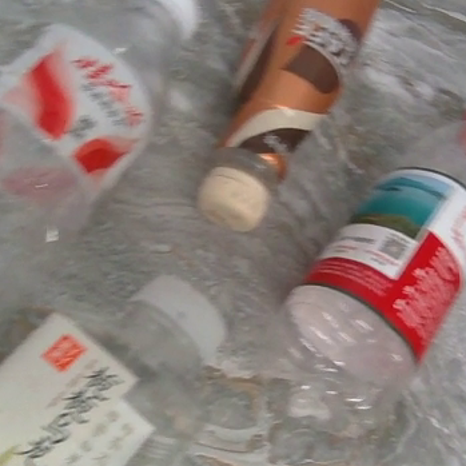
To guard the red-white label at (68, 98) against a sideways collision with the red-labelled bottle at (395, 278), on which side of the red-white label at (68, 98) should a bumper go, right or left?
right
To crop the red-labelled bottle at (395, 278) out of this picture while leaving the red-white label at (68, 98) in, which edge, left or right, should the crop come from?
right
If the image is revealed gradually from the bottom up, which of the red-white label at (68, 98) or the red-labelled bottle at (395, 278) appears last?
the red-white label
